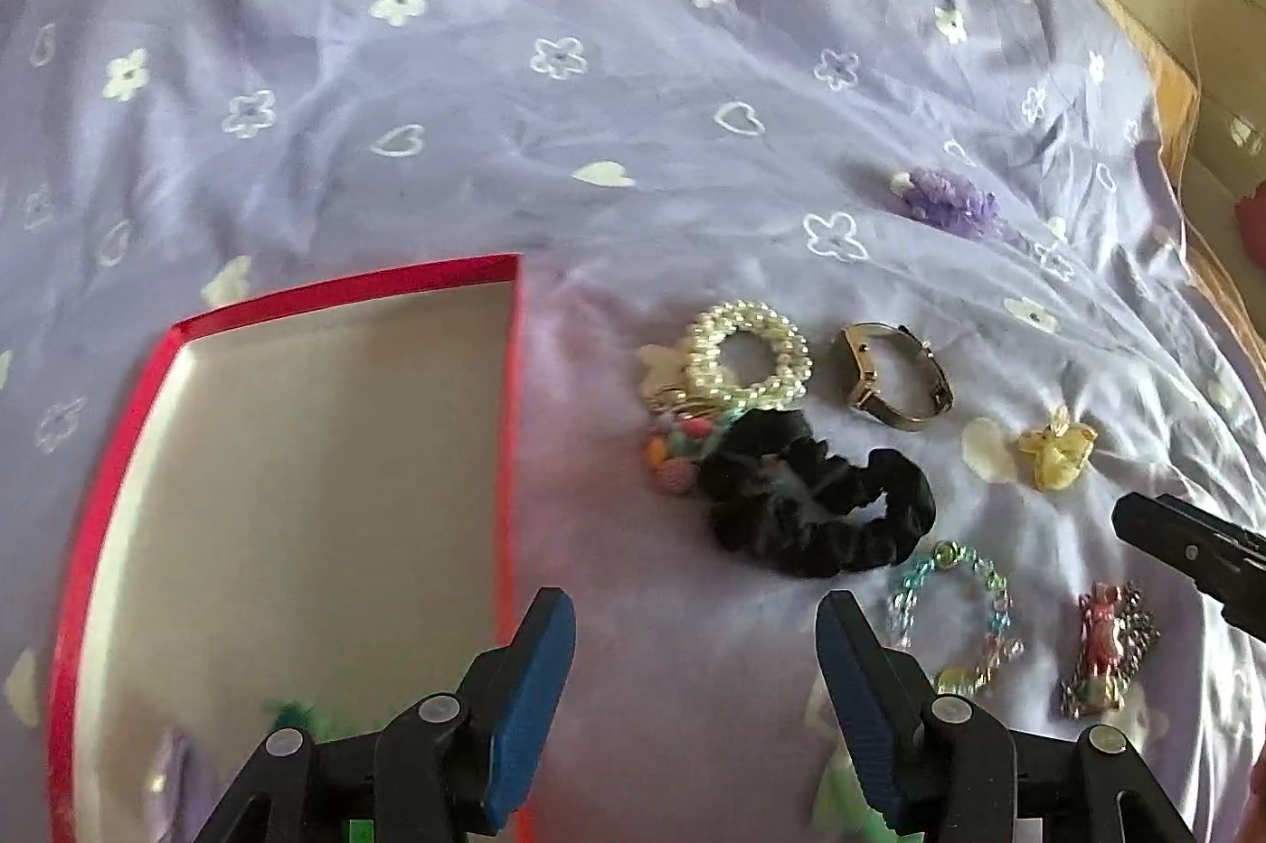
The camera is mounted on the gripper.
If the camera pans right, will the yellow clip drift toward the middle of the frame?
Answer:
yes
Would a leftward swipe starting at the black scrunchie, as seen by the camera, head toward the yellow clip?
Answer:
no
